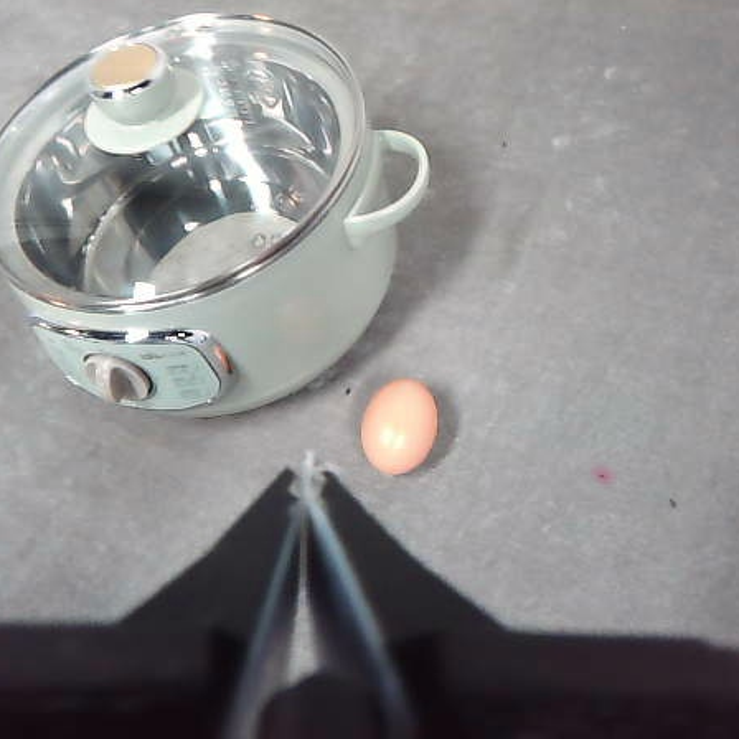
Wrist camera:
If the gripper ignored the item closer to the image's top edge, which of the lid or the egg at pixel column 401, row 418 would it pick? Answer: the egg
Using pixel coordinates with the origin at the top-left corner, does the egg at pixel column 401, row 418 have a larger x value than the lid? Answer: yes
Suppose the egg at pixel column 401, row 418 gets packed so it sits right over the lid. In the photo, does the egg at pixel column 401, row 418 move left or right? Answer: left
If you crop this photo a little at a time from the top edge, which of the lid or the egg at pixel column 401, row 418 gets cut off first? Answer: the lid
